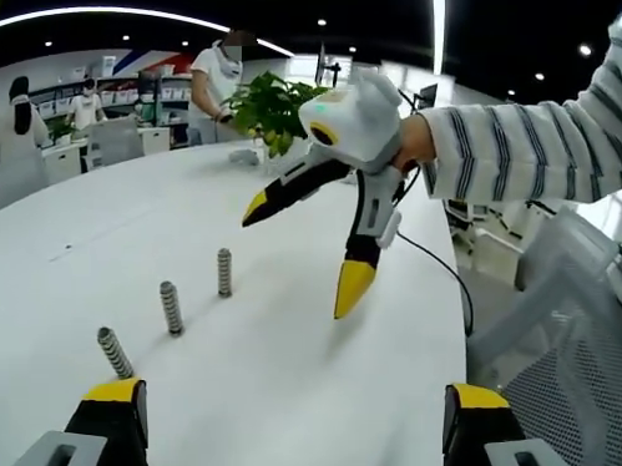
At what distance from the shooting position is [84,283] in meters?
0.245

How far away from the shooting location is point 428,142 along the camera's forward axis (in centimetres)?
22.6

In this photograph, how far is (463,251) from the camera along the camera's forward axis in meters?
2.404

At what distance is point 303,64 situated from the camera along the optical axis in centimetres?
496.5

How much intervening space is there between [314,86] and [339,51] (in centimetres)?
535.8

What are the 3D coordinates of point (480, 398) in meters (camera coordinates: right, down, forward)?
(0.070, 0.063, 0.074)

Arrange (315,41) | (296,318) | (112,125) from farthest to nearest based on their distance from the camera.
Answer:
1. (315,41)
2. (112,125)
3. (296,318)

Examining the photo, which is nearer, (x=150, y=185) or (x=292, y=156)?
(x=150, y=185)

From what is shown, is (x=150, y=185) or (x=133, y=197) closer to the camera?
(x=133, y=197)

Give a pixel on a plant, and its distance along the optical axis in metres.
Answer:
(272,105), 0.692 metres

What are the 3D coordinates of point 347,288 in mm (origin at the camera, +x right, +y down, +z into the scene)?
(28, 42, 199)

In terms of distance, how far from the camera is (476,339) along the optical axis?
25.8 cm

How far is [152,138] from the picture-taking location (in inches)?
104.12

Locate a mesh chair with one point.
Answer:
(582, 330)

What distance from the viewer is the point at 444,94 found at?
4415 mm

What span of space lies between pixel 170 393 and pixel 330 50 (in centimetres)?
619.8

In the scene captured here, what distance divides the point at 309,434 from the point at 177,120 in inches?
229.97

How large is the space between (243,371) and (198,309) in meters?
0.093

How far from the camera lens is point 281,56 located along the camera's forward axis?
4988 millimetres
